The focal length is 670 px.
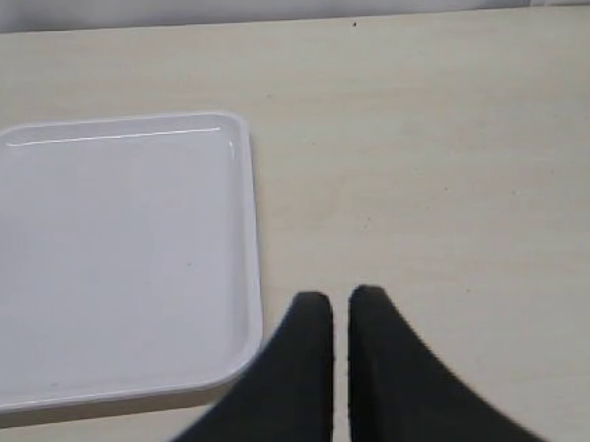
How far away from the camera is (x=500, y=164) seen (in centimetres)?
47.8

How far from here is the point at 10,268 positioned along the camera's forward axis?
0.405 metres

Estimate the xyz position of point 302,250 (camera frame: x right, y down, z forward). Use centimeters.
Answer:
(0.5, 1.8, 40.9)

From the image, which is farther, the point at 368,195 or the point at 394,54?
the point at 394,54

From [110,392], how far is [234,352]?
0.063 meters

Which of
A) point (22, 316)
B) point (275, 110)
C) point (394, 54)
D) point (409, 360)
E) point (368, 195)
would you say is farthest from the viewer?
point (394, 54)

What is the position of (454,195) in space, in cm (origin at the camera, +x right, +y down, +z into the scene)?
(10.8, -1.8, 45.0)

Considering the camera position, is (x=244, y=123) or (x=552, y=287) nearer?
(x=552, y=287)

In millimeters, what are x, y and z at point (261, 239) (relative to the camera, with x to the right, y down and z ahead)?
(-21, 12, 420)

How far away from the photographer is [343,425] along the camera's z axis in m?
0.314

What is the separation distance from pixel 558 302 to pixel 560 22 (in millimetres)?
431

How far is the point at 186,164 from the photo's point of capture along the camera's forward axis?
0.490 metres

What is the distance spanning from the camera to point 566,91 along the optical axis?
22.21 inches

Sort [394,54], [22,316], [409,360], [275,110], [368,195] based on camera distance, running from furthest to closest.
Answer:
[394,54]
[275,110]
[368,195]
[22,316]
[409,360]

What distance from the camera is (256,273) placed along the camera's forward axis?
382 millimetres

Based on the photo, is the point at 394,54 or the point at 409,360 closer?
the point at 409,360

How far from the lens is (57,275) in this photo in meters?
0.398

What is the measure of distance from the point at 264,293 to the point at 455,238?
126 millimetres

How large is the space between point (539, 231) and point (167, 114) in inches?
12.16

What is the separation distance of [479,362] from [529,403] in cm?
3.0

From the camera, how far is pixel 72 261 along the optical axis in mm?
408

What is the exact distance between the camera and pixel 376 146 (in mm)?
504

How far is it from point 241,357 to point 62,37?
487 millimetres
